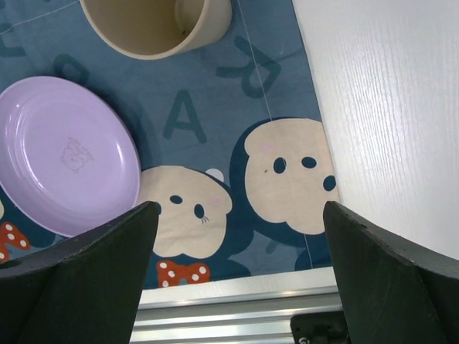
Q: If the cup at pixel column 151, row 17 gets towed away from the middle of the image, which side goes last, right or left?
A) left B) right
A: B
Q: As the camera sees it, are both 'the gripper isn't right of the cup at pixel column 151, row 17' and 'the cup at pixel column 151, row 17 isn't left of the gripper' true?
A) yes B) no
A: B
